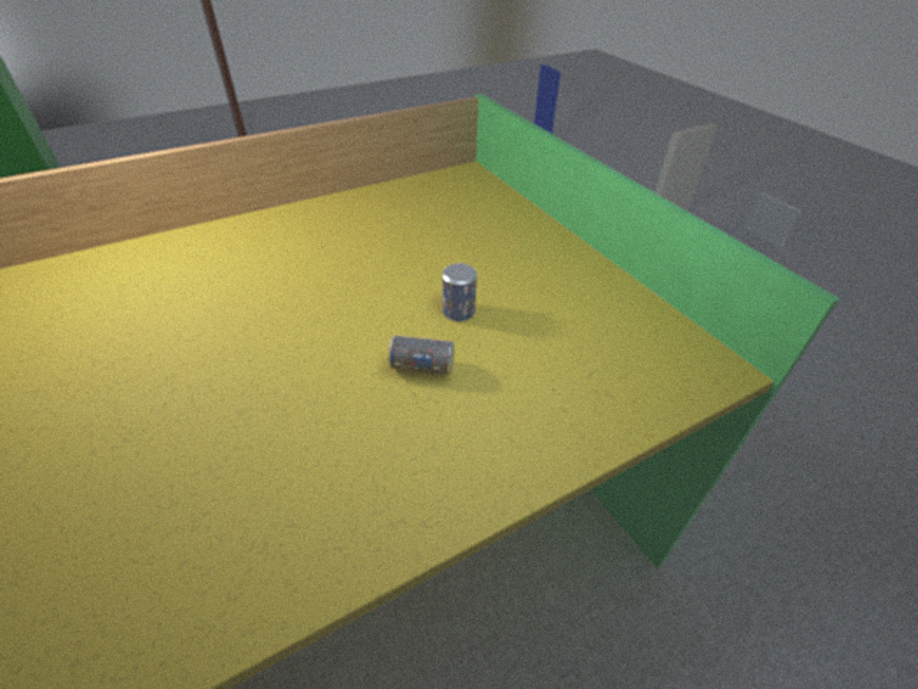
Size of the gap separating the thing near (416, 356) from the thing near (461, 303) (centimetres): 11.0 centimeters
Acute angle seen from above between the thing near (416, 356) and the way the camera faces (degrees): 83 deg
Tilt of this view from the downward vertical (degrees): 47 deg
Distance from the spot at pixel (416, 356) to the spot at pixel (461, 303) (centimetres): 18.2 centimeters
